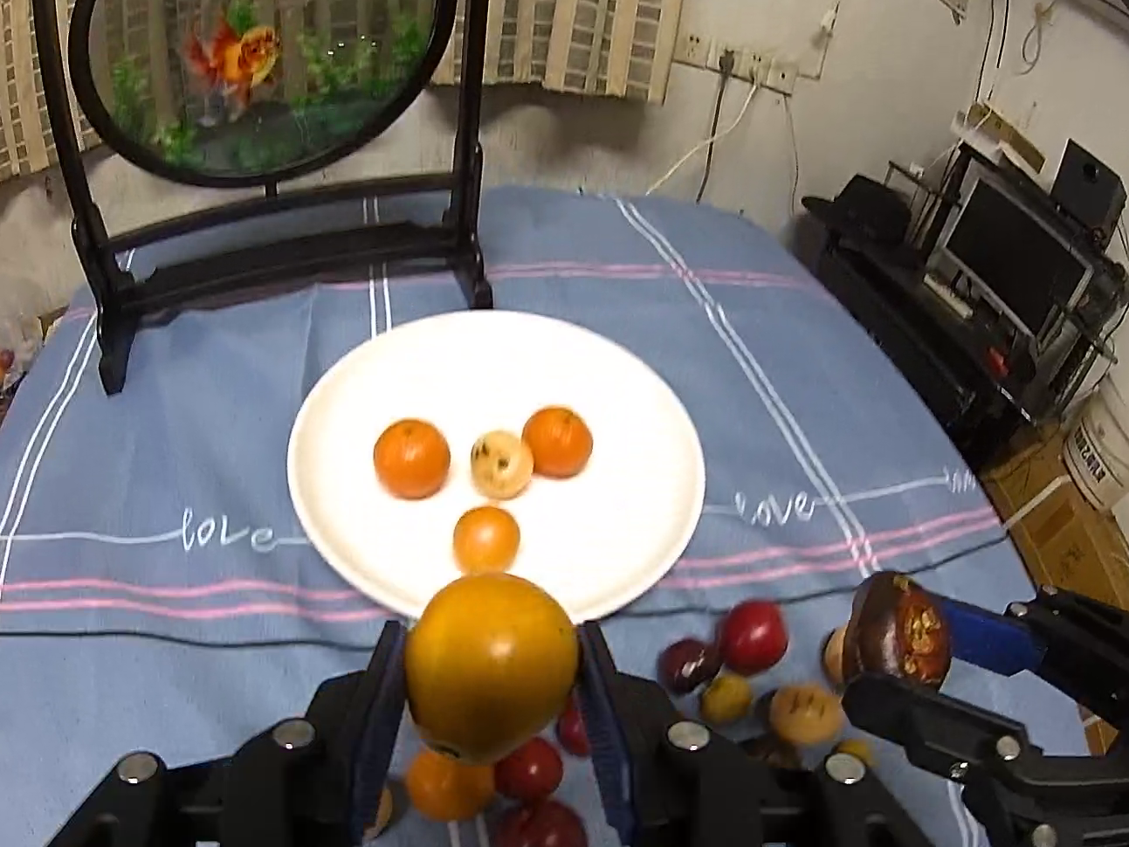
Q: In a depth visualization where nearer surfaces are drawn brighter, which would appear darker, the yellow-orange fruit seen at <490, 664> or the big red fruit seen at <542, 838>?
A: the big red fruit
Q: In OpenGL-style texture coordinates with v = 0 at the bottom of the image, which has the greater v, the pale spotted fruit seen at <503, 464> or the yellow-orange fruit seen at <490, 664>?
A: the pale spotted fruit
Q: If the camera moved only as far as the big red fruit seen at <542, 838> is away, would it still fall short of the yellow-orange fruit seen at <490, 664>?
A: no
